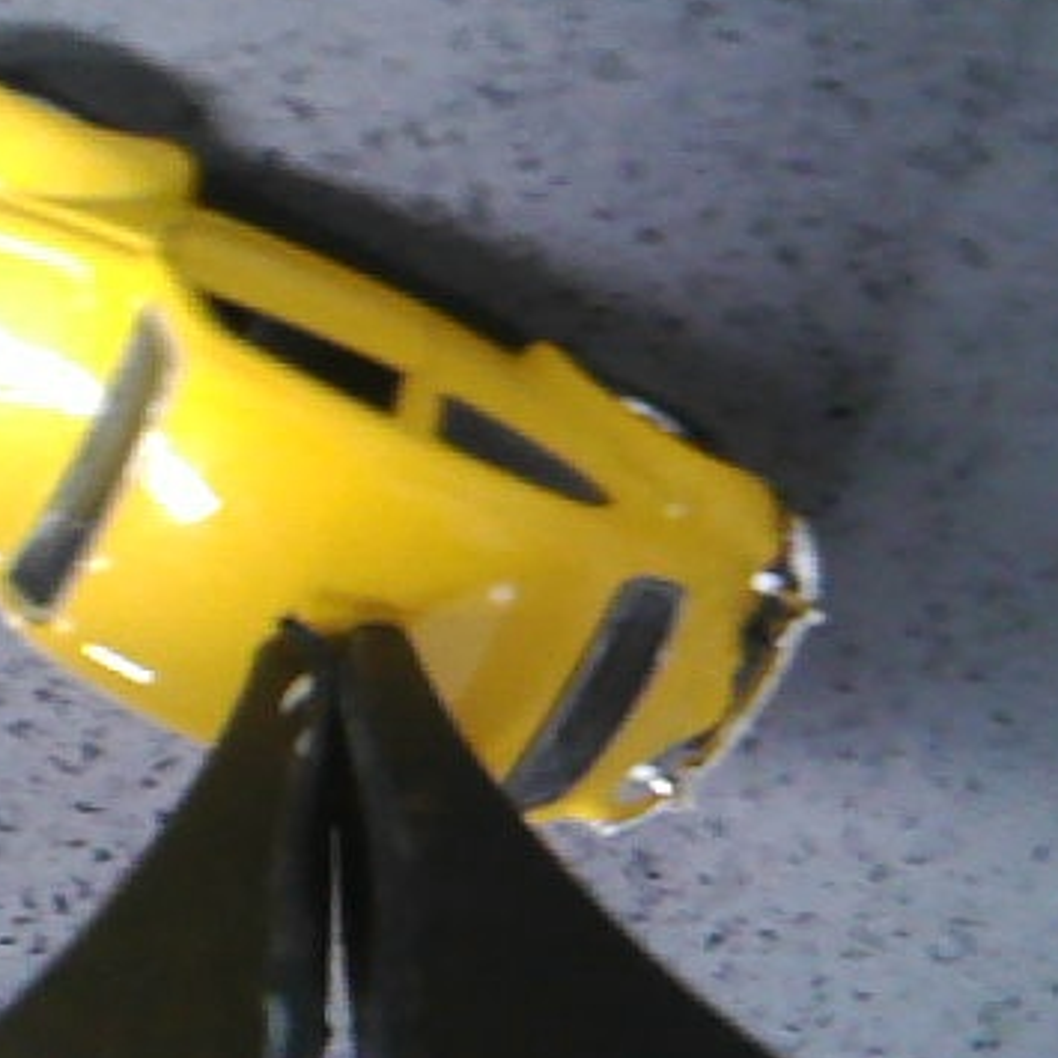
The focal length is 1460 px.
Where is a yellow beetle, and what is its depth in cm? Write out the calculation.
Location: (40, 371)
Opposite edges: (132, 707), (364, 274)
Size in the image = √((364 − 132)² + (707 − 274)²) = 491 px
Real size ≈ 4.5 cm
Distance = focal length × real size ÷ size in the image = 1460 × 4.5 ÷ 491 = 13.4 cm
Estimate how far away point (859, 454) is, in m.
0.162
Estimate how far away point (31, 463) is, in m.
0.128
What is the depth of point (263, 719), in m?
0.099
